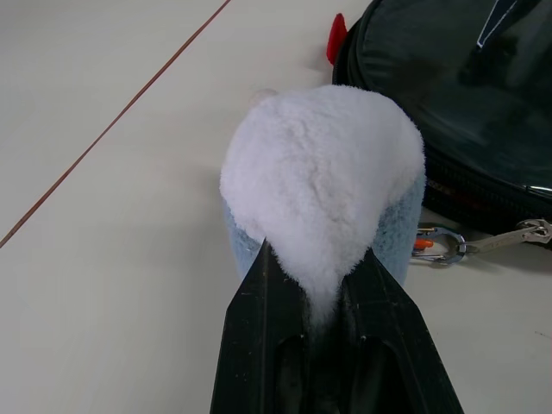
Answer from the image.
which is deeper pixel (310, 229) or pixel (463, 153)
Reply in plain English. Probably pixel (463, 153).
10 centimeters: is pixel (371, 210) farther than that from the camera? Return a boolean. False
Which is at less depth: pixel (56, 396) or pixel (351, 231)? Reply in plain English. It looks like pixel (351, 231) is nearer.
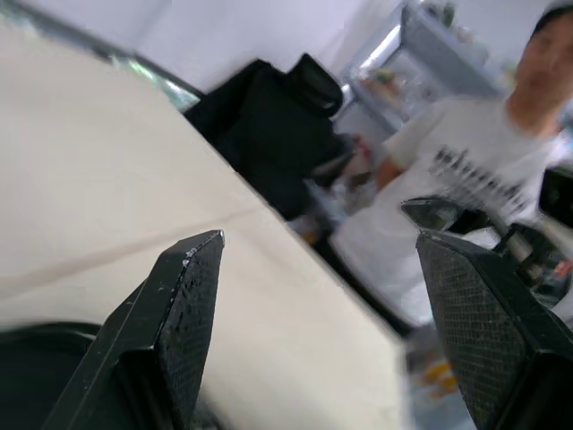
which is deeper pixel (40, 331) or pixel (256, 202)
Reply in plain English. Probably pixel (256, 202).
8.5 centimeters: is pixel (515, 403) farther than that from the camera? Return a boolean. False
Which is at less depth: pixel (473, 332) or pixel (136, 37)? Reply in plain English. It looks like pixel (473, 332) is nearer.
